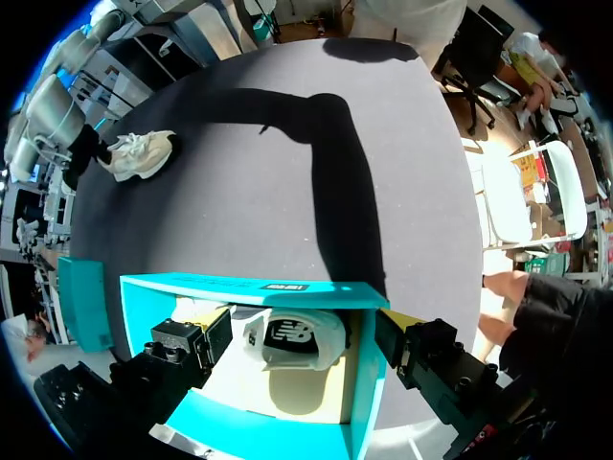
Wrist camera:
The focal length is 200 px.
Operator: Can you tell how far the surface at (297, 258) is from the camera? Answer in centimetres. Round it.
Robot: 32cm
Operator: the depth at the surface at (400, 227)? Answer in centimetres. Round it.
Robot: 30cm
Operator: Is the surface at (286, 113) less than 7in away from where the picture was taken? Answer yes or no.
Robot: no
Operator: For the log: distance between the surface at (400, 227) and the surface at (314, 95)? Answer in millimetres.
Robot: 314mm
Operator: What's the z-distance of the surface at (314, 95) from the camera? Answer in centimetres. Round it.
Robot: 35cm
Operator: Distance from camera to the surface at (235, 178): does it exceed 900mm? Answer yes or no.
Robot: no
